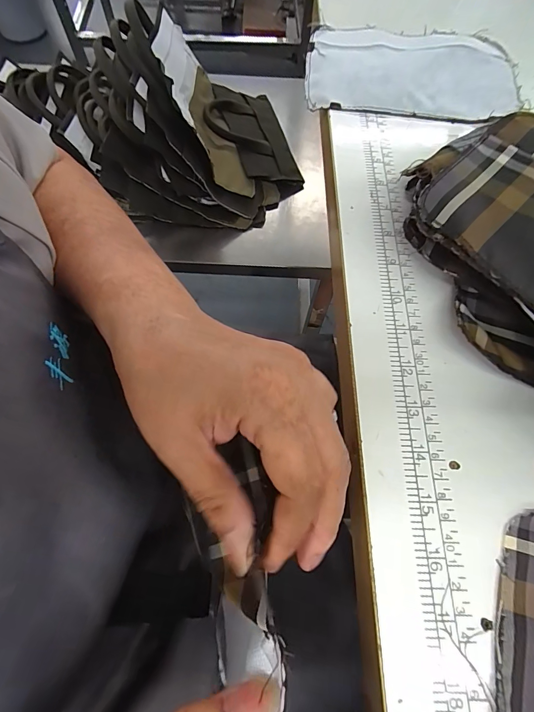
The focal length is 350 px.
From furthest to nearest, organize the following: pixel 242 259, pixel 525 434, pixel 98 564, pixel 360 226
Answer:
pixel 242 259 > pixel 360 226 > pixel 525 434 > pixel 98 564

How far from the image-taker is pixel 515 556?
0.174 metres

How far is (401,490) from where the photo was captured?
0.187m

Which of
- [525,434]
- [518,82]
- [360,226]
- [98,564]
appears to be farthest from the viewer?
[518,82]

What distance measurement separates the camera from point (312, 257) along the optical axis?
581 mm

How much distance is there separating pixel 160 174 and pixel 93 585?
0.521m

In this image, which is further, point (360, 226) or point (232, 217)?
point (232, 217)

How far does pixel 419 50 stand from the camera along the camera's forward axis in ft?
1.103

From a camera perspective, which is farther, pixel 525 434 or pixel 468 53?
pixel 468 53

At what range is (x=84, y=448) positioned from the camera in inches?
6.80

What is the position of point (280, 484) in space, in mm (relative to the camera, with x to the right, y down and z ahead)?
(5, 50, 138)

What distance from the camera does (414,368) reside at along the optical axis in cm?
21.4

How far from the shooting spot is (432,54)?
0.333 metres

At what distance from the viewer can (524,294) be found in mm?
190

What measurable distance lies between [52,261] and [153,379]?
0.383ft

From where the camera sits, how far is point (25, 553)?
0.494 feet

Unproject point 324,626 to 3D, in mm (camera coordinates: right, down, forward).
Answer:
(45, 215, 285)

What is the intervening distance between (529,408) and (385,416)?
0.278 feet

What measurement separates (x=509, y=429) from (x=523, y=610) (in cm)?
8.7

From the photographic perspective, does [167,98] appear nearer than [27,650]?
No

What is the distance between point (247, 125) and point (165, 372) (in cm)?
67.5

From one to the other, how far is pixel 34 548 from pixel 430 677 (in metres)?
0.181

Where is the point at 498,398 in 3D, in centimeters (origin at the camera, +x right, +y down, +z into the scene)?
(13.5, 2.5, 20.7)
